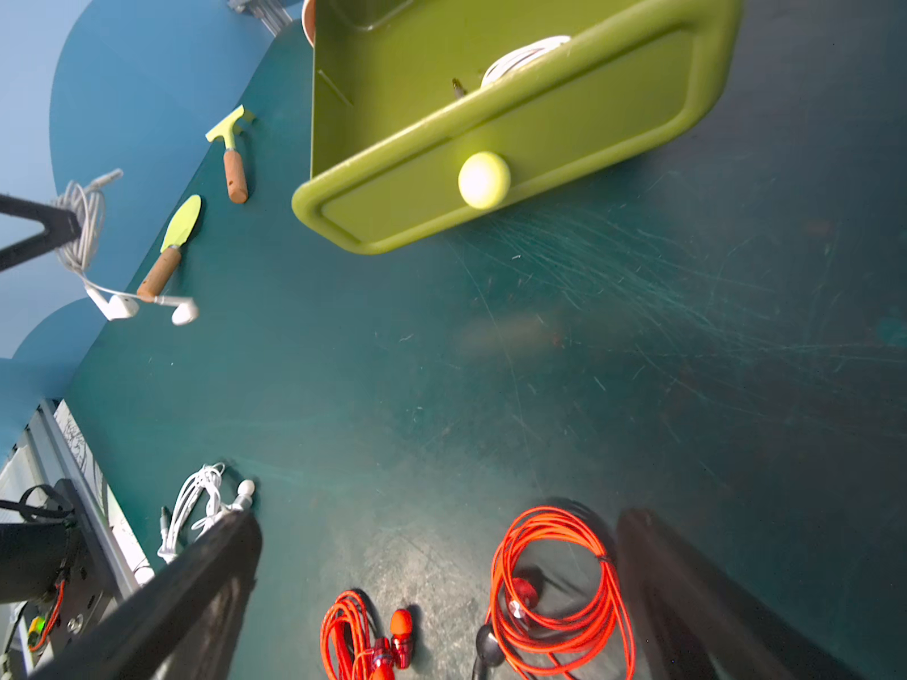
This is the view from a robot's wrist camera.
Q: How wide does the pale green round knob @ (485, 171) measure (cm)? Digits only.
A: 2.4
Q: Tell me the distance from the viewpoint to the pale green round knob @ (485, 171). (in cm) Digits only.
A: 17.4
